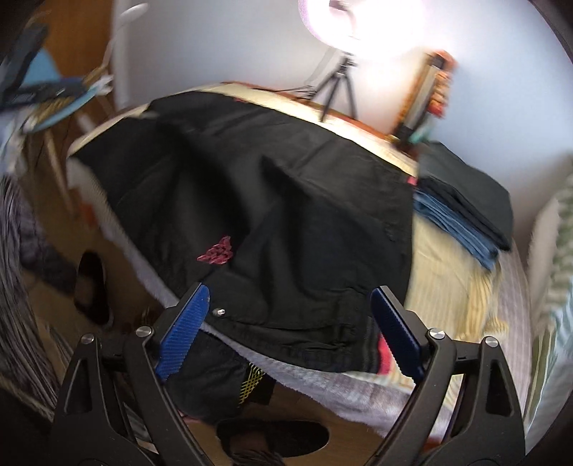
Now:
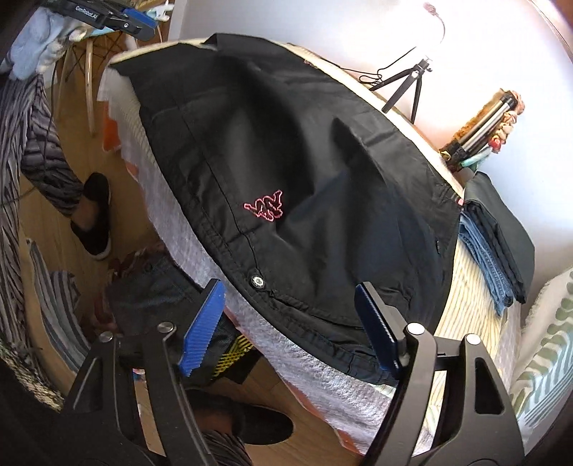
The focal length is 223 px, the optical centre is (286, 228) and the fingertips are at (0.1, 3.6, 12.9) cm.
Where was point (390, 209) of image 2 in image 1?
[325, 221]
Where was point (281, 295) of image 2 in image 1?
[239, 317]
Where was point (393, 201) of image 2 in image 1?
[326, 213]
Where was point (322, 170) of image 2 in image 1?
[256, 208]
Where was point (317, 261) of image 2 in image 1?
[266, 284]
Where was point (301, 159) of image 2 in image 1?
[237, 204]
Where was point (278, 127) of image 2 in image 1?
[214, 182]
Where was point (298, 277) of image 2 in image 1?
[253, 300]
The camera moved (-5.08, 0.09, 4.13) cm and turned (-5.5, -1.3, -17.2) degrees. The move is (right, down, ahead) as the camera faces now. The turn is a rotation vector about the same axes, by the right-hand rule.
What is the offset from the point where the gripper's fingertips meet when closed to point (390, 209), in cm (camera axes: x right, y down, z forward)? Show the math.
Match in image 1: (325, 221)
Lens distortion: too large to triangulate
Depth by eye ~ 20.8 cm
Right of the camera ~ 10.5 cm
Down from the camera ~ -1.9 cm
From the fingertips = (right, down, depth) - fingertips = (10.5, -1.9, 20.8) - (0.1, 3.6, 12.9) = (10.4, -5.5, 7.9) cm
Between the fingers? no
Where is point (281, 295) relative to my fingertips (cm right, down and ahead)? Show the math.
Match in image 1: (239, 317)
Lens distortion: too large to triangulate
Depth by eye ~ 13.9 cm
Right of the camera = (x - centre x) * depth / focal length = (281 - 286) * 13.9 / 223 = -0.3 cm
Down from the camera = (y - centre y) * depth / focal length = (295 - 228) * 13.9 / 223 = 4.2 cm
From the fingertips = (right, down, depth) - fingertips = (-0.3, 4.2, 13.9) - (0.1, 3.6, 12.9) = (-0.4, 0.6, 1.0) cm
Between the fingers? maybe
